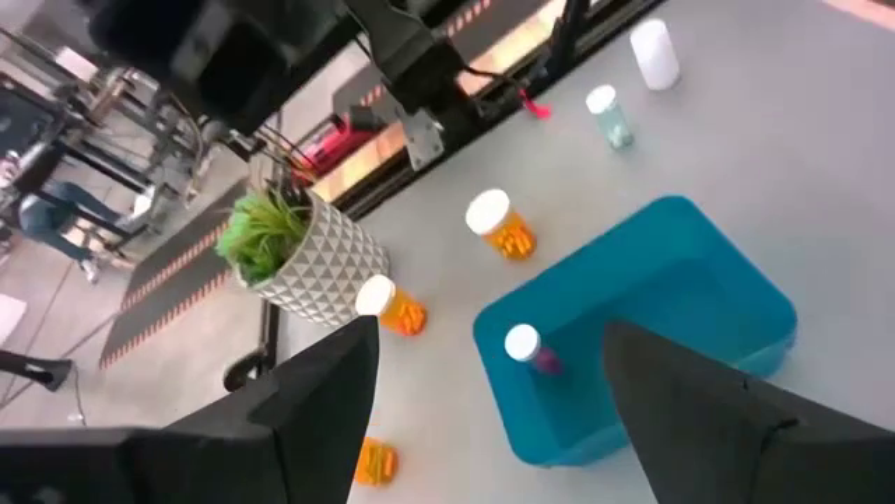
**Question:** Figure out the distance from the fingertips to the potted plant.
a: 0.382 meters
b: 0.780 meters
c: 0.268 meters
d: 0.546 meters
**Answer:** a

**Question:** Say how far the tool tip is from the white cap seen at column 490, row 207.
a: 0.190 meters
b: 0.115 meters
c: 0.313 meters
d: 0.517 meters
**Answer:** c

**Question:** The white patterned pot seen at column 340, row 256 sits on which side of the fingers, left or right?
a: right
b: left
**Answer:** b

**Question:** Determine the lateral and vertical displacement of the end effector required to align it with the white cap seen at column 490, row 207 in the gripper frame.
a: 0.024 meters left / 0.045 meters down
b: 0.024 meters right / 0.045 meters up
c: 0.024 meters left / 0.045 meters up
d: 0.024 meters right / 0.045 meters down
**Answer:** d

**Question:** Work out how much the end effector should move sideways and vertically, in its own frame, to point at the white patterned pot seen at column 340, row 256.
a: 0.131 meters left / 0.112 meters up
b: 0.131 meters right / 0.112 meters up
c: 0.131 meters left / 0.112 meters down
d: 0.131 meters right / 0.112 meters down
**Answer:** c

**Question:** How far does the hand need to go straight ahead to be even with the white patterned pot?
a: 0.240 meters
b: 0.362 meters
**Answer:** b

